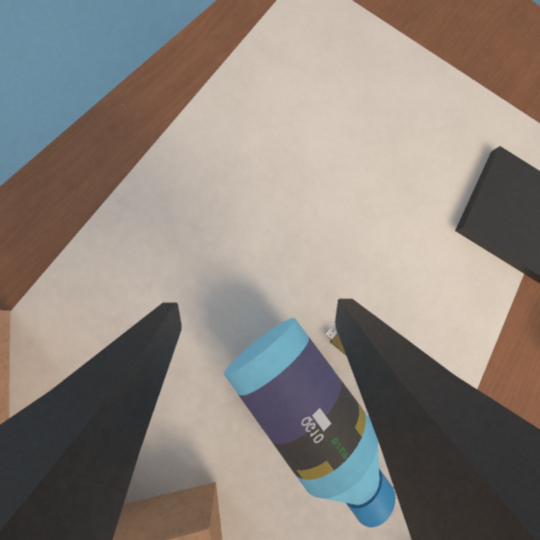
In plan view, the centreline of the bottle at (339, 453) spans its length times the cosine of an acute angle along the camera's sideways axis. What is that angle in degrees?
53

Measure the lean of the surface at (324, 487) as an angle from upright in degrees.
54

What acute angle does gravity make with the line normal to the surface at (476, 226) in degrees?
0

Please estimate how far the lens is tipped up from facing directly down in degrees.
11

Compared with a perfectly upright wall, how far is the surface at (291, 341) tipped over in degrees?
56

